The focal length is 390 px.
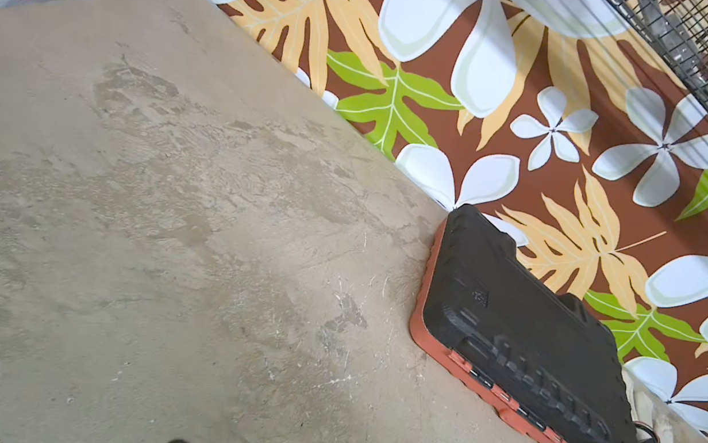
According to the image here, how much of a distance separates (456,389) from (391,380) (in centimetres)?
7.7

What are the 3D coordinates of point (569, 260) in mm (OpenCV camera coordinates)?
(325, 55, 554)

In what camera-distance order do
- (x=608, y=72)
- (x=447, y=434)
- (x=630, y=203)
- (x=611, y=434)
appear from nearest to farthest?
(x=447, y=434) < (x=611, y=434) < (x=608, y=72) < (x=630, y=203)

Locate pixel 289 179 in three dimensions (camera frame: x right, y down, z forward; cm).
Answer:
(-6.2, -3.8, 39.7)

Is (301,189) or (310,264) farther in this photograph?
(301,189)

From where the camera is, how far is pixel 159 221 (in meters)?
0.293

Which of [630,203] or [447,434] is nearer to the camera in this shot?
[447,434]

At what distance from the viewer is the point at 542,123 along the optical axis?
479mm

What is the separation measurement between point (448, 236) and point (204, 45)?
1.086 ft

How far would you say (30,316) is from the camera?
0.219m

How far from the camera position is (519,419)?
0.345 meters

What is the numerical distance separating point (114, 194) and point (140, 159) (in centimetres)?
3.9

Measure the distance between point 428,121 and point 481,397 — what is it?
33.4 cm

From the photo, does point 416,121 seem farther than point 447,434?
Yes

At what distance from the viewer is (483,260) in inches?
15.61

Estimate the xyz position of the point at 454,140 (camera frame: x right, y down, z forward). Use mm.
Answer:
(141, -102, 531)

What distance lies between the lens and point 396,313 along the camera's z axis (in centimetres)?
36.6

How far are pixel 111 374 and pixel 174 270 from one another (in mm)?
74

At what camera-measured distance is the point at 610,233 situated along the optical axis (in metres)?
0.515

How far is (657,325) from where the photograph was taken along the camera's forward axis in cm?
55.6

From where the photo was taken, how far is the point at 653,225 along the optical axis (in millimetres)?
489

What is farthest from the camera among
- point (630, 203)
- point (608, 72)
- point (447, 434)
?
point (630, 203)

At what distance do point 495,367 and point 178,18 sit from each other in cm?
46.8
